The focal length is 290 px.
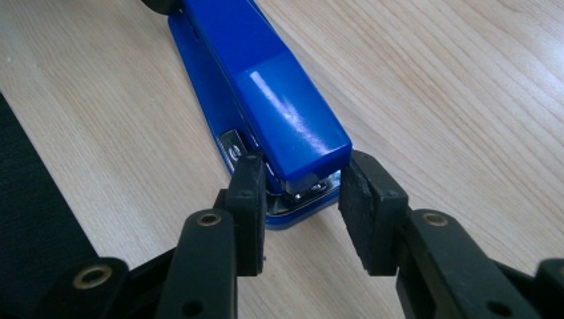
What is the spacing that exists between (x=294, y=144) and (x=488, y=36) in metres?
0.151

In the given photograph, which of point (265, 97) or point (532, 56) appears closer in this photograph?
point (265, 97)

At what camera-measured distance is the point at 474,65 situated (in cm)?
15.6

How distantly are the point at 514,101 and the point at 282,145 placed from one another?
0.140 metres

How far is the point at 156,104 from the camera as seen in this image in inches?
6.09

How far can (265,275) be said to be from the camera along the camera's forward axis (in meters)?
0.130

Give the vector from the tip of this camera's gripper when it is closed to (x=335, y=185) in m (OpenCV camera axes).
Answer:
(0.014, 0.004, 0.007)

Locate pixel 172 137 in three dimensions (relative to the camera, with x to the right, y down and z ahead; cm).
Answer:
(-5.6, -1.1, 14.9)

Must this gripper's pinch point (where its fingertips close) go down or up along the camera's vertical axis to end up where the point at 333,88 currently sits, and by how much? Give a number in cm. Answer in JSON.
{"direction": "up", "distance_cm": 4.4}

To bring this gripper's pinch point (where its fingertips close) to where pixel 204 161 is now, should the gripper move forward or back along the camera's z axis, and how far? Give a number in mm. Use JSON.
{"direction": "forward", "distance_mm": 33}

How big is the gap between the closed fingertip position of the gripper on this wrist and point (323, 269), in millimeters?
47

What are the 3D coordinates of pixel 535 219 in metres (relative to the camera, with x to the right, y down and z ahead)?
(0.118, 0.028, 0.133)

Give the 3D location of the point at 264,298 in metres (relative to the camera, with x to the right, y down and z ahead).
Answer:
(-0.008, 0.061, 0.127)

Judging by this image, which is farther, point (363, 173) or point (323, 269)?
point (323, 269)

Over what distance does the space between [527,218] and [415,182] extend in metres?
0.052

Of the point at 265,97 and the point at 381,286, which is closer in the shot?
the point at 265,97

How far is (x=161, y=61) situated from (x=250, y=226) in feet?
0.427

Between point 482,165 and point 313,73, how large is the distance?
3.80 inches

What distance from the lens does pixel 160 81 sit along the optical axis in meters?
0.158

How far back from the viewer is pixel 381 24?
0.165m

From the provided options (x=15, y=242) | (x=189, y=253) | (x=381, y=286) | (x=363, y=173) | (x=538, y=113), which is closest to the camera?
(x=189, y=253)

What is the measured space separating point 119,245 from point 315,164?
0.353 ft

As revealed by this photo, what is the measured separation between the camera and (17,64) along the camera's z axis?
0.539 ft

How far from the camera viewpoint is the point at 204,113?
0.485 feet

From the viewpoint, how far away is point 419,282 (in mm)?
63

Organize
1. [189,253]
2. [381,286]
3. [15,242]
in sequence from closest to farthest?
1. [189,253]
2. [381,286]
3. [15,242]

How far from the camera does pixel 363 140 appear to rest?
146mm
